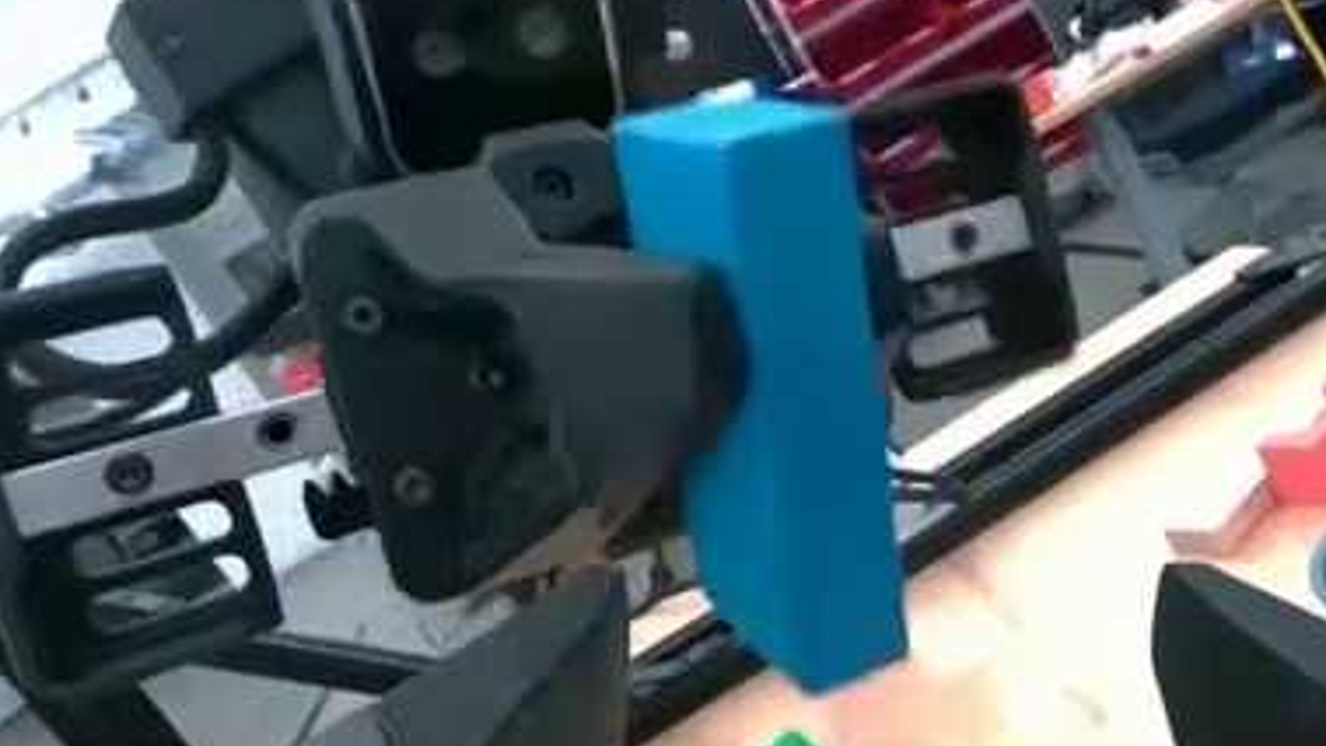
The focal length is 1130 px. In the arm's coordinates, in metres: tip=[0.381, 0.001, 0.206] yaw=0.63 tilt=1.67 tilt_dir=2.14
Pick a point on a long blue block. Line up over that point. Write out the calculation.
Long blue block: at (739, 169)
Where the gripper would land: (886, 605)
Error right in the picture ≈ 0.010 m (as if seen from straight overhead; perspective puts the point's pixel left of the landing spot)
Error up in the picture ≈ 0.003 m
Picture right, in the arm's axes = (cos(yaw), sin(yaw)) = (cos(0.63), sin(0.63)) = (0.808, 0.589)
Picture up, in the arm's axes = (-sin(yaw), cos(yaw)) = (-0.589, 0.808)
Move = error right × picture right + error up × picture up = 0.010 × (0.808, 0.589) + 0.003 × (-0.589, 0.808) = (0.006, 0.008) m
New position = tip + move = (0.381, 0.001) + (0.006, 0.008) = (0.387, 0.009) m
Distance to move = √(0.006² + 0.008²) = 0.010 m
Lined up already (within 0.02 m)? 0.010 < 0.02, so yes
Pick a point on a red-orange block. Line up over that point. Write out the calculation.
Red-orange block: at (1320, 460)
Where the gripper would land: (886, 605)
Error right in the picture ≈ 0.139 m
Error up in the picture ≈ 0.348 m
Picture right, in the arm's axes = (cos(yaw), sin(yaw)) = (cos(0.63), sin(0.63)) = (0.808, 0.589)
Picture up, in the arm's axes = (-sin(yaw), cos(yaw)) = (-0.589, 0.808)
Move = error right × picture right + error up × picture up = 0.139 × (0.808, 0.589) + 0.348 × (-0.589, 0.808) = (-0.093, 0.363) m
New position = tip + move = (0.381, 0.001) + (-0.093, 0.363) = (0.288, 0.364) m
Distance to move = √((-0.093)² + 0.363²) = 0.375 m
Lined up already (within 0.02 m)? 0.375 ≥ 0.02, so no
